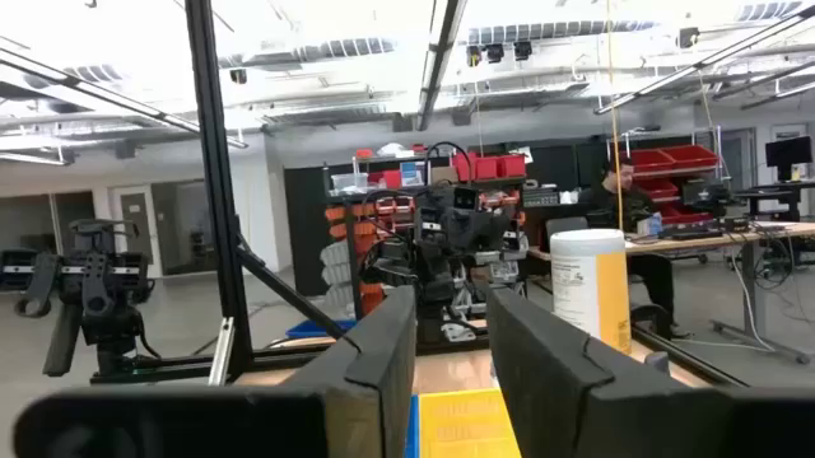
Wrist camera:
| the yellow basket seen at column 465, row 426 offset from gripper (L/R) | Right: 54 millimetres. |
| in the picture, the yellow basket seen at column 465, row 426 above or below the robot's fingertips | Below. |
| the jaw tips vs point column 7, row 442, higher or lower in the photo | Higher. |
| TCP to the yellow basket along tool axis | 269 millimetres. |
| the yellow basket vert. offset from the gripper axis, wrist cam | Down: 323 millimetres. |
